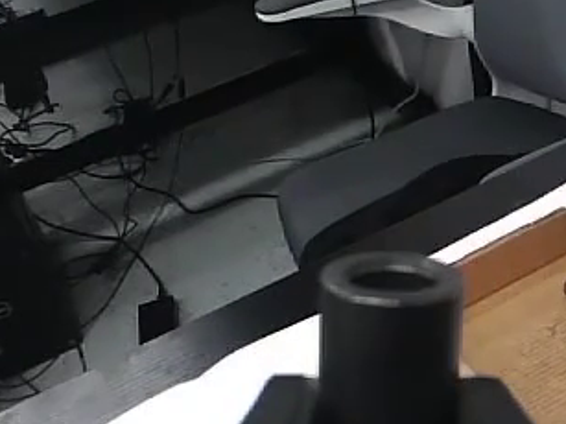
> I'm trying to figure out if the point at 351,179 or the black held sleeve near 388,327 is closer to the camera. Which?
The black held sleeve near 388,327.
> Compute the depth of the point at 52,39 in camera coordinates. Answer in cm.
130.9 cm.
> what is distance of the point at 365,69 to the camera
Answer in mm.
2310 mm.
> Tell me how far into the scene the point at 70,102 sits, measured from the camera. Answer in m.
2.555 m.
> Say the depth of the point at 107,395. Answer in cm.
67.6 cm.
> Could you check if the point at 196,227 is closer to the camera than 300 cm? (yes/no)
Yes.
